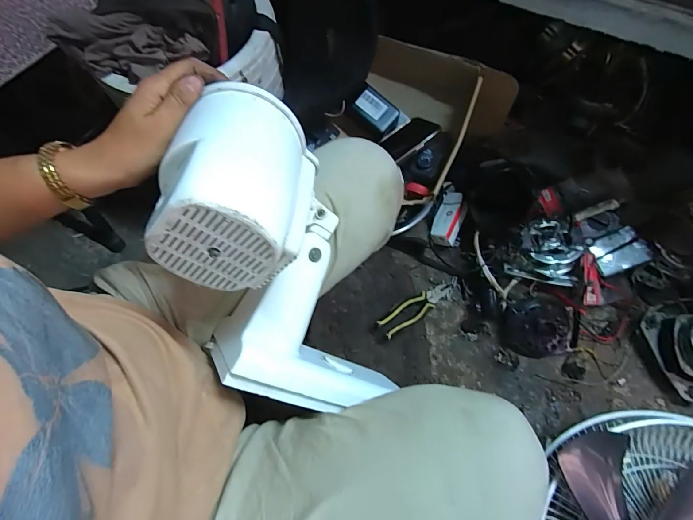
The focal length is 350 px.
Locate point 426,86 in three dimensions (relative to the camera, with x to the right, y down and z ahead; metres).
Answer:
(0.140, -0.307, 0.629)

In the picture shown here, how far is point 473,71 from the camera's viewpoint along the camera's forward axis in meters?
0.568

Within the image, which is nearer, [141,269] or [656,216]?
[141,269]

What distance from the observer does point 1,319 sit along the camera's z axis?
170mm

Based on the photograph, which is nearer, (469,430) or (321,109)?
(469,430)

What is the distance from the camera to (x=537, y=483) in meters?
0.273

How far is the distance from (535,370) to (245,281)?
65.0 cm

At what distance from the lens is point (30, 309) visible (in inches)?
7.31

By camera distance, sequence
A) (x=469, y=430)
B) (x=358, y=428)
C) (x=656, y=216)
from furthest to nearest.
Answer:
(x=656, y=216) → (x=358, y=428) → (x=469, y=430)

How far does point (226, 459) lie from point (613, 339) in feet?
2.481

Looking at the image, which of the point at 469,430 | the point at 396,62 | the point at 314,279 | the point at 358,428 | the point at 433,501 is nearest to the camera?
the point at 433,501

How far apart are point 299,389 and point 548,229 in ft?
1.987

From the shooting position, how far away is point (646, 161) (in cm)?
71.0

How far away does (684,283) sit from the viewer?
710mm

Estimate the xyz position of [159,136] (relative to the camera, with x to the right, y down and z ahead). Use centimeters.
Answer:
(-15.0, -9.9, 27.7)

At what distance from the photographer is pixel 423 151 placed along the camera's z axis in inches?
23.20

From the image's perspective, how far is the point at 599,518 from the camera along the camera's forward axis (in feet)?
1.656

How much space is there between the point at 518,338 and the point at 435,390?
41.7 cm

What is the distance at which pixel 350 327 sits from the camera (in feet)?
2.307

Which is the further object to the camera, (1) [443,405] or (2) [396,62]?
(2) [396,62]

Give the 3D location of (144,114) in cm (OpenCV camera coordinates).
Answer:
(-16.0, -11.4, 27.3)

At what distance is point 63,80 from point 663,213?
1.145 meters

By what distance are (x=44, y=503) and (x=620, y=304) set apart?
2.975 ft
